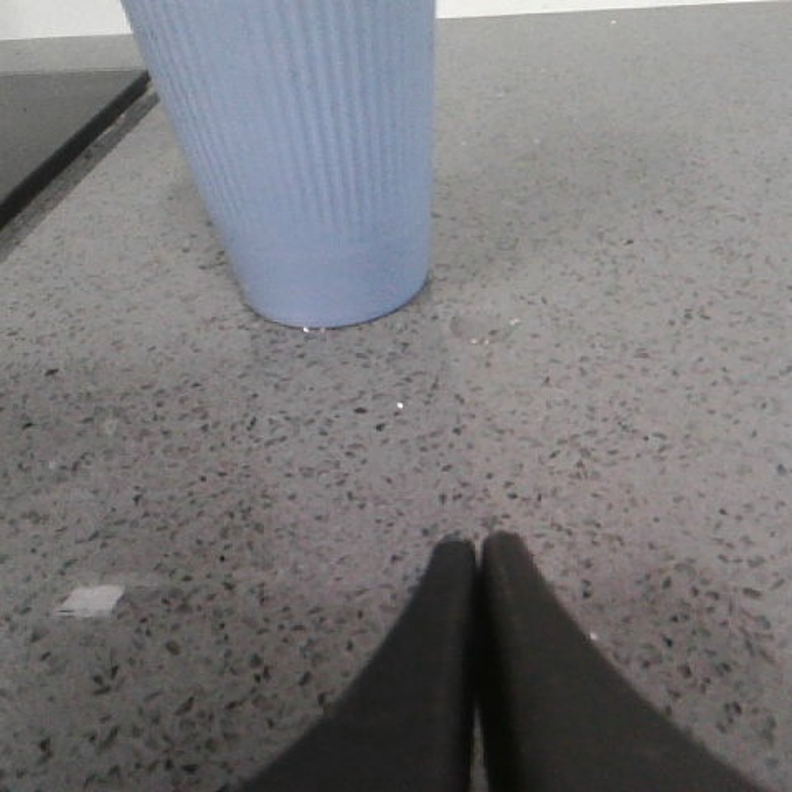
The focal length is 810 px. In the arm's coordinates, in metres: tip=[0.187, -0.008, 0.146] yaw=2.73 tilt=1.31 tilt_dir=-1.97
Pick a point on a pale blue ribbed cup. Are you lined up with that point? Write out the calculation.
Pale blue ribbed cup: at (302, 149)
Where the gripper would land if it went straight down: (500, 716)
Offset right in the image ≈ -0.038 m
Offset up in the image ≈ 0.113 m
Image right, in the arm's axes = (cos(yaw), sin(yaw)) = (cos(2.73), sin(2.73)) = (-0.916, 0.400)
Image up, in the arm's axes = (-sin(yaw), cos(yaw)) = (-0.400, -0.916)
Move = offset right × image right + offset up × image up = -0.038 × (-0.916, 0.400) + 0.113 × (-0.400, -0.916) = (-0.010, -0.119) m
New position = tip + move = (0.187, -0.008) + (-0.010, -0.119) = (0.177, -0.127) m
Length of the move = √((-0.010)² + (-0.119)²) = 0.119 m
Lined up (within 0.02 m)? 0.119 ≥ 0.02, so no
